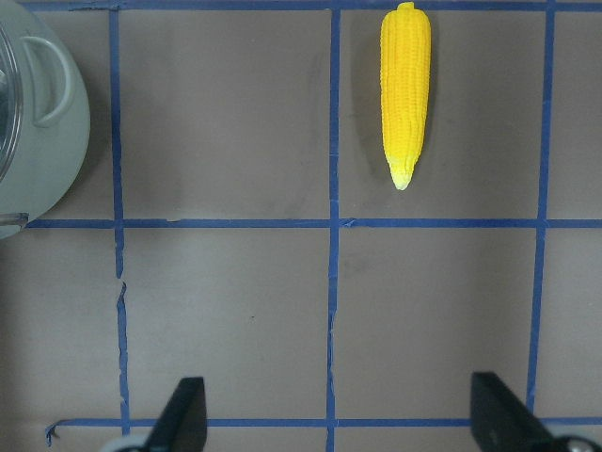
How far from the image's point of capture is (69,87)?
35.4cm

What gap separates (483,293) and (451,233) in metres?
0.080

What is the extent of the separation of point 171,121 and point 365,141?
8.48 inches

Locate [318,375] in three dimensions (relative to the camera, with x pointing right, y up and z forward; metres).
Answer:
(0.019, -0.173, 0.513)

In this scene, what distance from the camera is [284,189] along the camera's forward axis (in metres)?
0.490

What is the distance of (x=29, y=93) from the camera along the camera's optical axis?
0.347 m

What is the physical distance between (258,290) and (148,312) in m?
0.130

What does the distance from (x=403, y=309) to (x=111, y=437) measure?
37.8 centimetres

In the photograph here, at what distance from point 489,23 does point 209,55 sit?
307 millimetres

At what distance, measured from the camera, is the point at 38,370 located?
510mm

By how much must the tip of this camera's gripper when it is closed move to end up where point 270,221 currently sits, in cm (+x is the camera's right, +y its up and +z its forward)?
(-4.8, 6.4, 33.3)

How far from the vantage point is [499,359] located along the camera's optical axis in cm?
51.2

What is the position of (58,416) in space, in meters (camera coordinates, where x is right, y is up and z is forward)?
(-0.290, -0.225, 0.517)

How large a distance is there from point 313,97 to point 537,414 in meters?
0.456

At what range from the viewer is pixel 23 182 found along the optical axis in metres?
0.375

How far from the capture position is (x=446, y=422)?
51.9 centimetres

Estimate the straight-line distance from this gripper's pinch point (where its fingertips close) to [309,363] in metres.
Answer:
0.365

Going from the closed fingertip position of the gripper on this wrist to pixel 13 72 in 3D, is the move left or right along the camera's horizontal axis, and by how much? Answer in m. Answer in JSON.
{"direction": "left", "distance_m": 0.235}

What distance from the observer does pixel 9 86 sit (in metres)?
0.335

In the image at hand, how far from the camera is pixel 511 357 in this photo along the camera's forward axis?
0.512 metres

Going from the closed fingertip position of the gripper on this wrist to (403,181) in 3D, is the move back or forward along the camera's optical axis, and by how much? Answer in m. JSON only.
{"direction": "forward", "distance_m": 0.301}

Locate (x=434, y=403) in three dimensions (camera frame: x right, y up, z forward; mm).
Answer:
(156, -208, 517)
